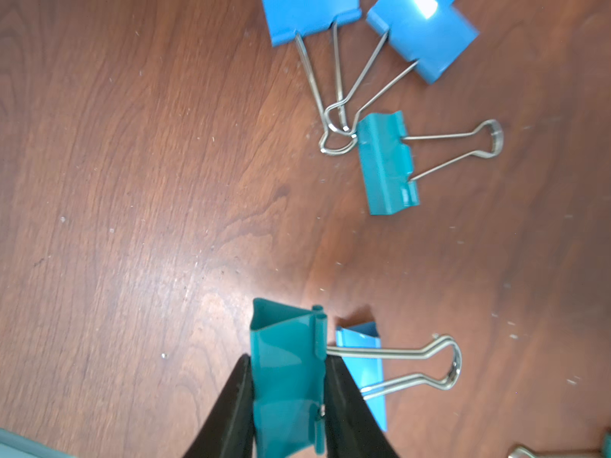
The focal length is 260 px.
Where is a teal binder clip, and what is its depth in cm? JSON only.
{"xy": [386, 161], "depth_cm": 14.0}
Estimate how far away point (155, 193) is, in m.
0.160
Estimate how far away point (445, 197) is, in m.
0.159
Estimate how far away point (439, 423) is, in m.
0.169
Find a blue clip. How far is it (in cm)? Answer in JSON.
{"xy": [429, 32], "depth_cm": 13.8}
